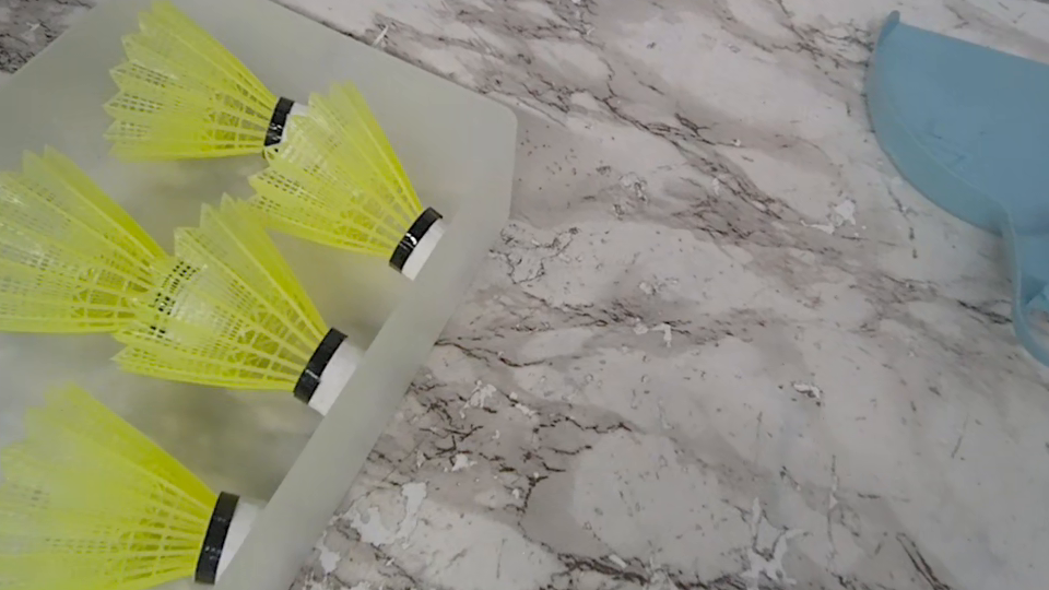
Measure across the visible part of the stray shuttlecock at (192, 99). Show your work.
Real size ≈ 5.0 cm
Endpoints: (144, 159), (231, 53)
Apparent size = √((231 − 144)² + (159 − 53)²) = 137 px
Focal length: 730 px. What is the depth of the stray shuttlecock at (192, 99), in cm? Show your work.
Depth = focal length × real size ÷ apparent size = 730 × 5.0 ÷ 137 = 26.6 cm
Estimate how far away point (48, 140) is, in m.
0.282
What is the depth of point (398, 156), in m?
0.307
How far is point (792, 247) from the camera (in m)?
0.327
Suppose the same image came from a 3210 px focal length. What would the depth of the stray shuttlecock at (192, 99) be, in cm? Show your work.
Depth = focal length × real size ÷ apparent size = 3210 × 5.0 ÷ 137 = 117.2 cm
